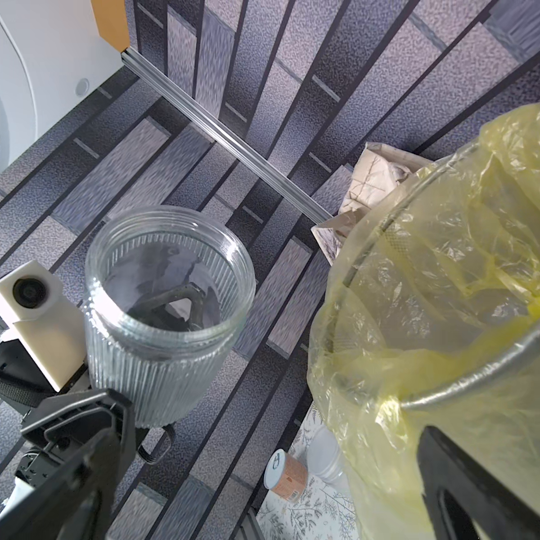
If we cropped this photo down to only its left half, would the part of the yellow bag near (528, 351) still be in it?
no

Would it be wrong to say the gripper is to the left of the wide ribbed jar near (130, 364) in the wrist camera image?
yes

